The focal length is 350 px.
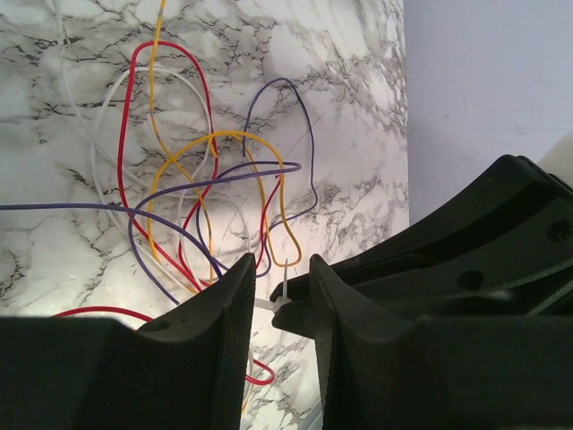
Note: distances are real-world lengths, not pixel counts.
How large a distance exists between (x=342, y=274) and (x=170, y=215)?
105 millimetres

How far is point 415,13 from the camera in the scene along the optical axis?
2.151 feet

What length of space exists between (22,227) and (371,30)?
469 millimetres

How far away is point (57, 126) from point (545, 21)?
0.717 meters

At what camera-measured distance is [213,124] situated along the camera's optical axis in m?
0.227

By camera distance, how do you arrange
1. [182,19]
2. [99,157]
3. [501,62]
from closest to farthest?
1. [99,157]
2. [182,19]
3. [501,62]

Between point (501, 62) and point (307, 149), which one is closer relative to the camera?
point (307, 149)

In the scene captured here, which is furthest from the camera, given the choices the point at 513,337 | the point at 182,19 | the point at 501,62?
the point at 501,62

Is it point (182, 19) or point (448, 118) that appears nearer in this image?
point (182, 19)

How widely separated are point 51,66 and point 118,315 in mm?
117

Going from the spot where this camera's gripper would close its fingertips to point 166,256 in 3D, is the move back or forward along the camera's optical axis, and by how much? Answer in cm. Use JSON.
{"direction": "forward", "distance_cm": 4.7}

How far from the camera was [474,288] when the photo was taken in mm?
130

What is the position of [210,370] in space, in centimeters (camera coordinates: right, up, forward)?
(-1.5, -3.0, 6.9)

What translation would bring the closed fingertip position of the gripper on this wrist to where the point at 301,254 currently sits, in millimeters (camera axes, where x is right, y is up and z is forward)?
(20, -17, 173)

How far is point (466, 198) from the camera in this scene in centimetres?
15.1

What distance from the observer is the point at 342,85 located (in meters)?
0.393

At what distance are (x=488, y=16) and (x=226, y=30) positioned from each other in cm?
57.6

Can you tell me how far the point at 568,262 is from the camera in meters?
0.115

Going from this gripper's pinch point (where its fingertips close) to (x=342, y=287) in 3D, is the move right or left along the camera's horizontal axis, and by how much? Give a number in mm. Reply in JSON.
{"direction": "right", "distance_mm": 23}

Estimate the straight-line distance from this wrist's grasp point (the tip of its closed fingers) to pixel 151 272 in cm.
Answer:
7.9

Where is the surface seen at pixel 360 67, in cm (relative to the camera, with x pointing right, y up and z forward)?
(9.2, 18.5, 43.6)

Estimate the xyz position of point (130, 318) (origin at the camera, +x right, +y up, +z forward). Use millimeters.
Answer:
(-81, -53, 180)

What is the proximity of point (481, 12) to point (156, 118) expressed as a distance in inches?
25.79

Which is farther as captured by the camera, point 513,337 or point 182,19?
point 182,19

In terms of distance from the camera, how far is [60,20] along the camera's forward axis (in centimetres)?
14.9

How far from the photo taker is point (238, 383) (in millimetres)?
108

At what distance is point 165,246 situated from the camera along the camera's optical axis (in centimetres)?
19.7
